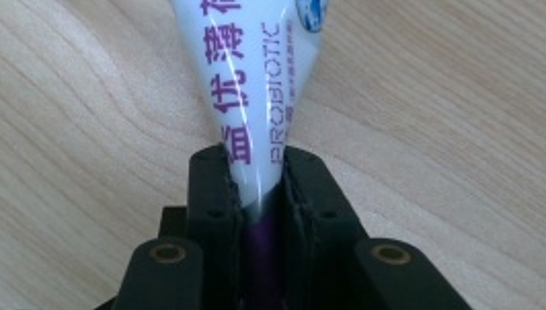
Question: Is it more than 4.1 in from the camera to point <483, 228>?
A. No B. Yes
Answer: B. Yes

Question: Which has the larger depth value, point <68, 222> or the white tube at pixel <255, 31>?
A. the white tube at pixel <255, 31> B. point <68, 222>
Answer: B. point <68, 222>

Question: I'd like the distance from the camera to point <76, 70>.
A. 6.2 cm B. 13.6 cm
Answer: B. 13.6 cm

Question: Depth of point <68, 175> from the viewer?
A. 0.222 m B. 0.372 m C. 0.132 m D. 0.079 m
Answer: C. 0.132 m

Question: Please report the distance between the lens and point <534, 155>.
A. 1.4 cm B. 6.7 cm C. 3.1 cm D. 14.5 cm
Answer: D. 14.5 cm

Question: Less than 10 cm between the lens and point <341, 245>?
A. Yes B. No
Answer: A. Yes

